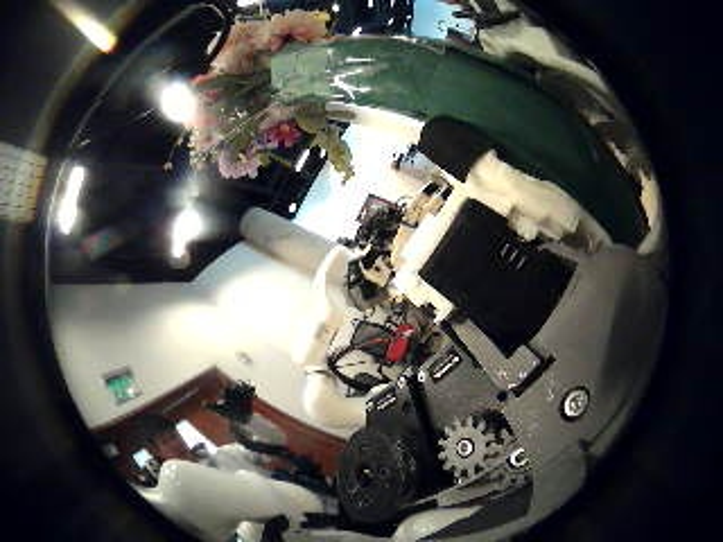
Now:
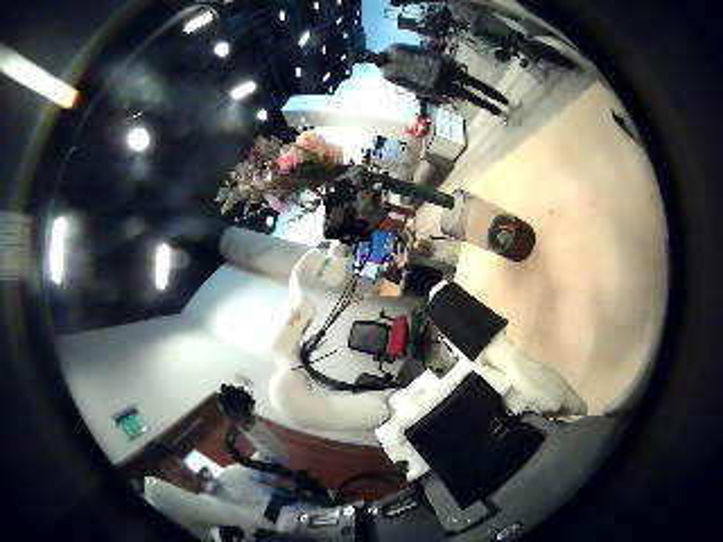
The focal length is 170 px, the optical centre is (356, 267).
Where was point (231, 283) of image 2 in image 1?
[247, 262]
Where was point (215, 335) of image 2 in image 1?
[223, 311]
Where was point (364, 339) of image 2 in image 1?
[368, 340]
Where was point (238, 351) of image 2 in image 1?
[244, 330]
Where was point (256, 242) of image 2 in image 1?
[276, 226]
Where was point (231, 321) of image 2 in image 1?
[241, 300]
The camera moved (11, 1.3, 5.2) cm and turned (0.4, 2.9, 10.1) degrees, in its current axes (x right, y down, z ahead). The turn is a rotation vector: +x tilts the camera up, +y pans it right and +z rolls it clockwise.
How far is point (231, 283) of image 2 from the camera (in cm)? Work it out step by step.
Match in image 1: (247, 262)
Lens distortion: too large to triangulate
Depth by eye ≈ 243.0 cm
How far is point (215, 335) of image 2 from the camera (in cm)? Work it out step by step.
Match in image 1: (223, 311)
Lens distortion: too large to triangulate
Depth by eye ≈ 165.1 cm
